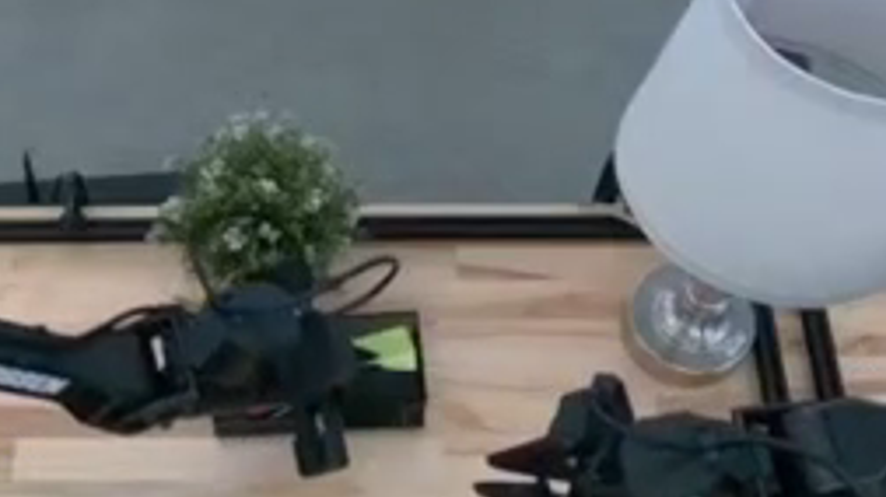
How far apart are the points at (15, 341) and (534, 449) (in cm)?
39.8
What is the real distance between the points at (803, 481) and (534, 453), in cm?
20.8
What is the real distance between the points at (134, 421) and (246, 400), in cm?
10.1
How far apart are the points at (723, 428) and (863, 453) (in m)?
0.10
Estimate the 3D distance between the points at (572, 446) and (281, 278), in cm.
30.9
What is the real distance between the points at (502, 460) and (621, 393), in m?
0.11
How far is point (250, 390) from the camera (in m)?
0.91
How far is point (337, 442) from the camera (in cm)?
94.0
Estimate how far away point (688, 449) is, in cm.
70.6
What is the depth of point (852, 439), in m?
0.73
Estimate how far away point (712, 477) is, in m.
0.69
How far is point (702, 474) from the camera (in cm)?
69.7
